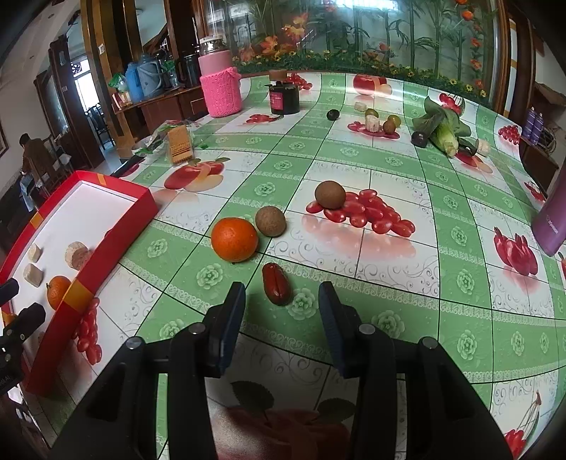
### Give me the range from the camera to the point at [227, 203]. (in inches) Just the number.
7.9

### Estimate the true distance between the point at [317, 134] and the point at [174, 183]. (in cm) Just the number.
20.8

